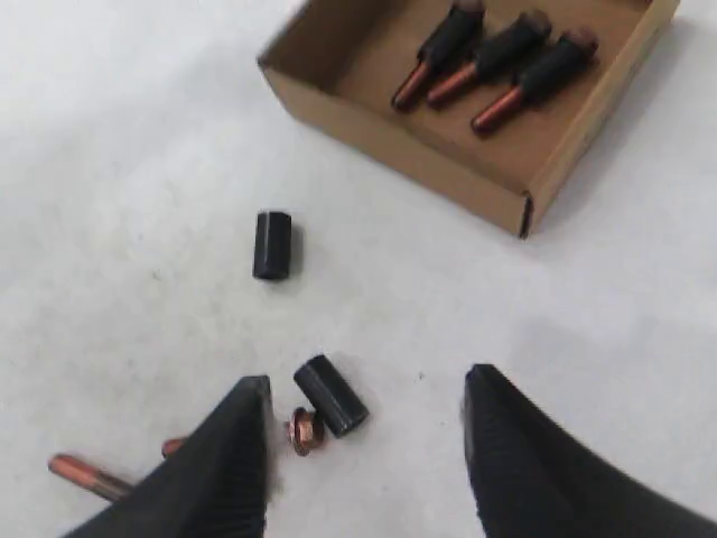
What gripper opening do I need for the copper bolt located at 307,434?

Approx. 1.6 centimetres.

At what distance from the camera does the copper bolt located at 307,434 appear?

Approx. 24.0 centimetres.

